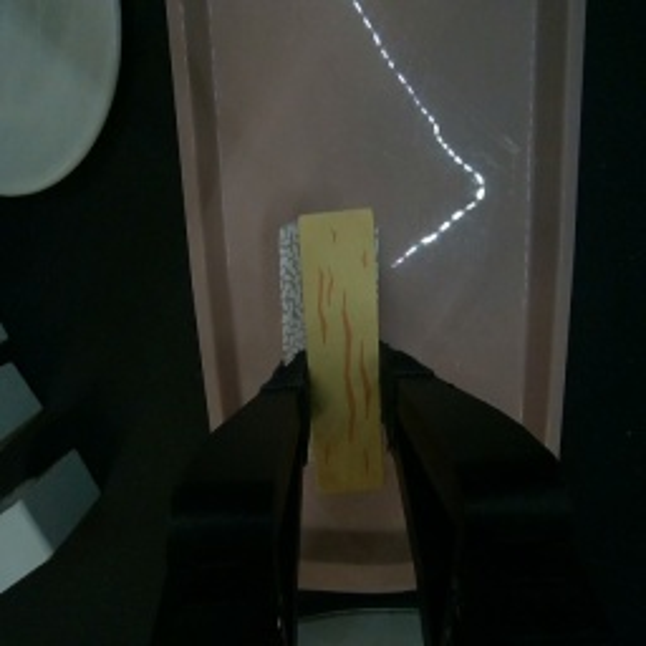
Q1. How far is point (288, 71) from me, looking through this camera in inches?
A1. 6.8

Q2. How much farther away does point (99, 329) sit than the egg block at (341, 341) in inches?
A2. 2.5

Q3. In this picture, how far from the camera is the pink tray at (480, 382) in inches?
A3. 7.4

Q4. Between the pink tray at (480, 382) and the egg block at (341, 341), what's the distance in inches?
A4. 3.7

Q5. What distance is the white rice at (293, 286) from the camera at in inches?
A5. 6.4

